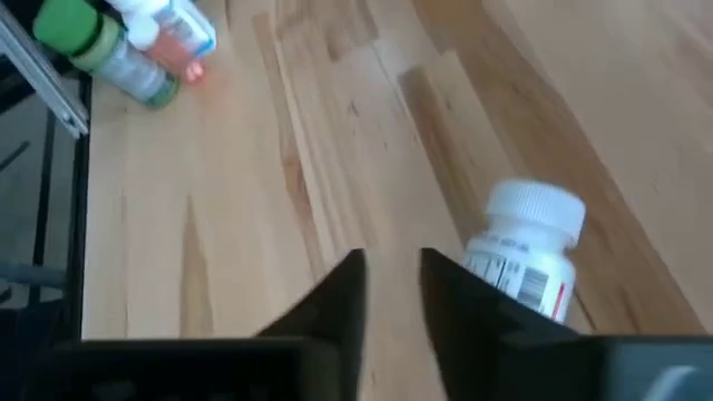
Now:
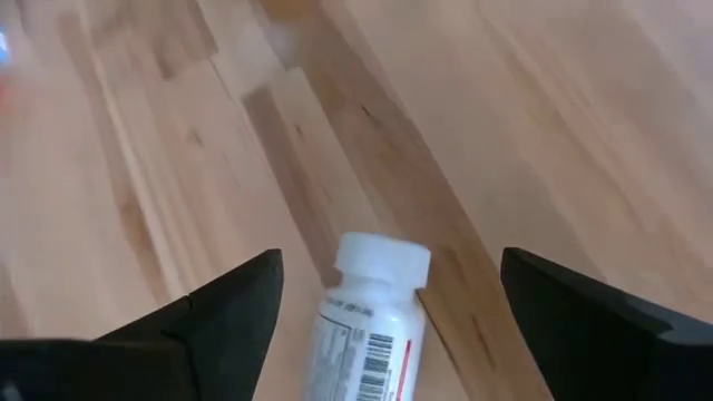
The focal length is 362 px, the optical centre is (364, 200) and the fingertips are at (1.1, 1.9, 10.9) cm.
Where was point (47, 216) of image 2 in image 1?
[226, 166]
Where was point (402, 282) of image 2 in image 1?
[558, 228]
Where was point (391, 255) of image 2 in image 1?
[549, 201]
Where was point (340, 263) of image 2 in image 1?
[493, 208]
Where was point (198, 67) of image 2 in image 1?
[361, 51]
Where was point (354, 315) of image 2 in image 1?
[510, 250]
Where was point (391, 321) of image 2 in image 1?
[546, 261]
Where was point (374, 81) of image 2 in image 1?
[527, 63]
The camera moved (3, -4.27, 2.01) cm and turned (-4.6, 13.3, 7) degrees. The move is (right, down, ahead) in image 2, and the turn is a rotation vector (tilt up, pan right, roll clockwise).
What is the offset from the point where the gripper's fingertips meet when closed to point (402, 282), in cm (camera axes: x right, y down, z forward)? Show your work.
Match in image 1: (558, 228)
Lens distortion: small
Corrected for the turn = (558, 228) rotated by (4.6, -13.3, -7) degrees = (460, 181)
Disparity in y = 181 − 282 = -101 px
Pixels from centre = 181 − 200 = -19 px
Depth = (focal length × move down − pixels from centre × move ahead) ÷ disparity = (362 × (-4.27) − (-19) × 2.01) ÷ (-101) = (-1545.74 − (-38.19)) ÷ (-101) = -1507.55 ÷ (-101) = 14.9 cm
Right of the camera = (x − centre x) × depth ÷ focal length = (402 − 364) × 14.9 ÷ 362 = 1.6 cm
Down from the camera = (y − centre y) × depth ÷ focal length = (282 − 200) × 14.9 ÷ 362 = 3.4 cm
From the fingertips = (right, down, depth) − fingertips = (1.6, 3.4, 14.9) − (1.1, 1.9, 10.9) = (0.5, 1.5, 4.0) cm
Between the fingers? no
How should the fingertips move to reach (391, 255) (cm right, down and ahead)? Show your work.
Match in image 1: (549, 201)
Lens distortion: small
Corrected for the turn = (549, 201) rotated by (4.6, -13.3, -7) degrees = (451, 157)
Disparity in y = 157 − 255 = -98 px
Pixels from centre = 157 − 200 = -43 px
Depth = (focal length × move down − pixels from centre × move ahead) ÷ disparity = (362 × (-4.27) − (-43) × 2.01) ÷ (-98) = (-1545.74 − (-86.43)) ÷ (-98) = -1459.31 ÷ (-98) = 14.9 cm
Right of the camera = (x − centre x) × depth ÷ focal length = (391 − 364) × 14.9 ÷ 362 = 1.1 cm
Down from the camera = (y − centre y) × depth ÷ focal length = (255 − 200) × 14.9 ÷ 362 = 2.3 cm
From the fingertips = (right, down, depth) − fingertips = (1.1, 2.3, 14.9) − (1.1, 1.9, 10.9) = (0.0, 0.4, 4.0) cm
Between the fingers? no
